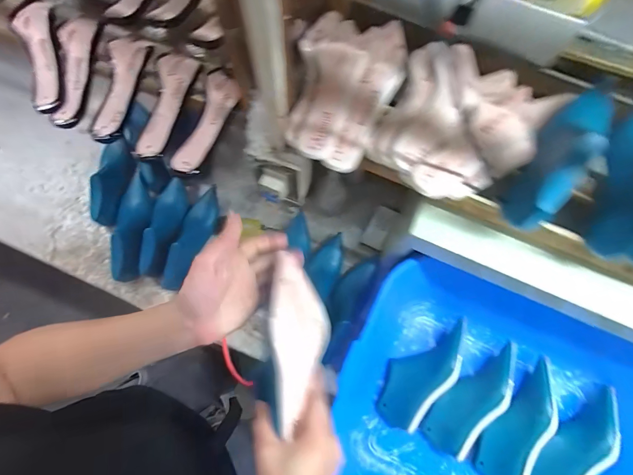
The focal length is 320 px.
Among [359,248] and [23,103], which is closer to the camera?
[359,248]

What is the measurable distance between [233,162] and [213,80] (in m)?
0.301

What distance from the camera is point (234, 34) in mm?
371

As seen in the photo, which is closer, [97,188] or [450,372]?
[450,372]

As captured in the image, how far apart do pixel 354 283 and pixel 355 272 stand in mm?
25

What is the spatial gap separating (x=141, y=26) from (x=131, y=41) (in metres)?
0.033

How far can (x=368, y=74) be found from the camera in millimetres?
441

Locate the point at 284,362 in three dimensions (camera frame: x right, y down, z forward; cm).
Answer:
(-3.6, 14.0, 36.0)

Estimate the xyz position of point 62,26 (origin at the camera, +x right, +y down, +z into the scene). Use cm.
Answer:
(-40.2, -33.3, 50.7)

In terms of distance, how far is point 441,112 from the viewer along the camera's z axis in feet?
1.373

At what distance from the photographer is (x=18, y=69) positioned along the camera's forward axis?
827 millimetres

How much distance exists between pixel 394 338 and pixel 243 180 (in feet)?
1.666

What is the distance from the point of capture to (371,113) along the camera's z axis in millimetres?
437

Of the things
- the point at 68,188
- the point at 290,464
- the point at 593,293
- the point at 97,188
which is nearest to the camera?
the point at 290,464

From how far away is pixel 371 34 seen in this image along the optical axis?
48.4cm

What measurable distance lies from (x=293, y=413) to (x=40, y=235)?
761 millimetres

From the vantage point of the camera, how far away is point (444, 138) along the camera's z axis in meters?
0.427

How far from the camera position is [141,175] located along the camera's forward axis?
2.400ft

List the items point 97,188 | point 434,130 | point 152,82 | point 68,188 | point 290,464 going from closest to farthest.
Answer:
point 290,464, point 434,130, point 152,82, point 97,188, point 68,188

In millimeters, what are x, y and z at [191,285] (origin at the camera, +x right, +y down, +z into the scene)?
(-129, 49, 329)

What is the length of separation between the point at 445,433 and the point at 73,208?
953 mm

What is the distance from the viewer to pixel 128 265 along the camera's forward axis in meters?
0.680

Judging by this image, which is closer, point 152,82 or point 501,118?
point 501,118
